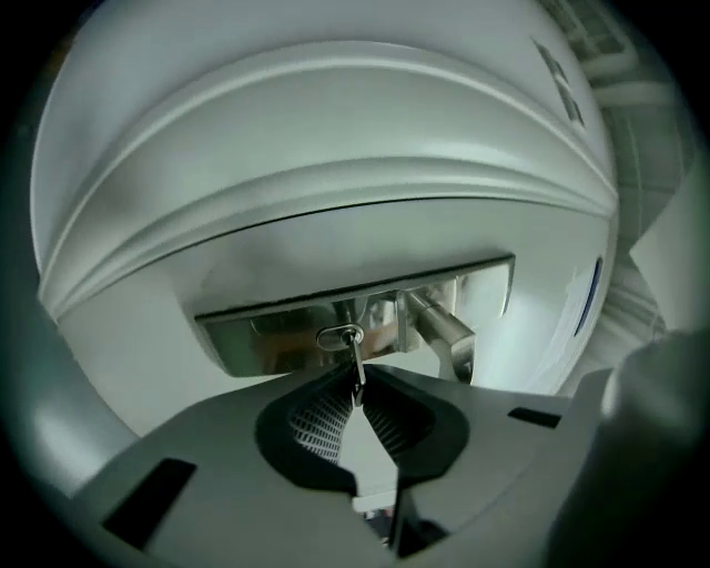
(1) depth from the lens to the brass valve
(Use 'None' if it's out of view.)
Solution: None
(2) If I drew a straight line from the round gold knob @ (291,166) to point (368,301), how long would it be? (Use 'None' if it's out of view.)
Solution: None
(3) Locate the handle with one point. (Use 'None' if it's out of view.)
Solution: (444,332)
